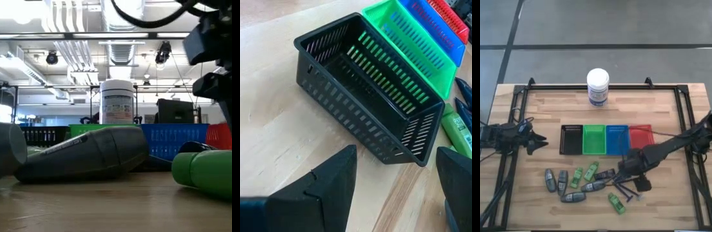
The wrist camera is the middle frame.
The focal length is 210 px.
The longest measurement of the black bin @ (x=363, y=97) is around 16.0 cm.
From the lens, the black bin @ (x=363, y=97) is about 27.1 cm away.
